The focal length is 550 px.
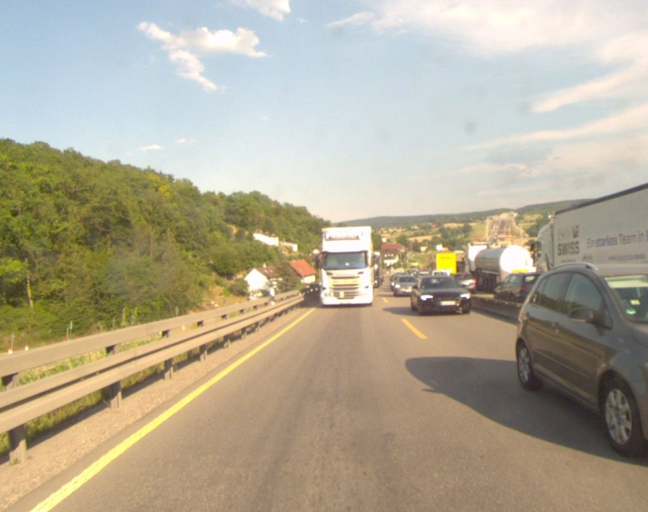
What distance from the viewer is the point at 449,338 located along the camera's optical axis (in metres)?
13.6

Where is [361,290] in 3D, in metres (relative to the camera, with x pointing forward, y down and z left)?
(27.15, 1.78, -2.03)

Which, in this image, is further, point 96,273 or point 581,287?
point 96,273

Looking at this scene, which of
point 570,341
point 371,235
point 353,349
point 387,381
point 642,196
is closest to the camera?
point 570,341

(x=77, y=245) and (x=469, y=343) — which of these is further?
(x=77, y=245)

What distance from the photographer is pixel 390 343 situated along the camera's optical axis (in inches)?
516

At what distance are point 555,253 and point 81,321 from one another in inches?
2752

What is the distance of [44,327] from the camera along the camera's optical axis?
7494cm

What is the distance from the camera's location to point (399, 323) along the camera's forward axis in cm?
1827

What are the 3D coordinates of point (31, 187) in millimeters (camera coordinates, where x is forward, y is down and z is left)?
(77090, -8937, 38855)

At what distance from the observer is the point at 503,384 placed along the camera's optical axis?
25.6ft

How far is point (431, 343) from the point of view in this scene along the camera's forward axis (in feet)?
41.7

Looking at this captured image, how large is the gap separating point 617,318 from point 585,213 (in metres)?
15.8

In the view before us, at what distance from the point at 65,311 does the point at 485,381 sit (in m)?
77.6

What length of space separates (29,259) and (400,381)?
8169cm

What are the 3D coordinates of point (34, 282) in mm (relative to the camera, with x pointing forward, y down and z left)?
(79584, 4047, 40028)

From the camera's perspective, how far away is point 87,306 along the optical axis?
264ft

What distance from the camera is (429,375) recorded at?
28.4 ft

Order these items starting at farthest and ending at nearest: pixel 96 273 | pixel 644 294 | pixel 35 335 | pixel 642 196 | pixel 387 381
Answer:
pixel 96 273 > pixel 35 335 > pixel 642 196 > pixel 387 381 > pixel 644 294

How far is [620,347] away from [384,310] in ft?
64.9

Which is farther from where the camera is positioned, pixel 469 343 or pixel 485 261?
pixel 485 261

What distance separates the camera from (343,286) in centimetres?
2624

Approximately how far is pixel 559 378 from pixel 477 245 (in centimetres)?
4231
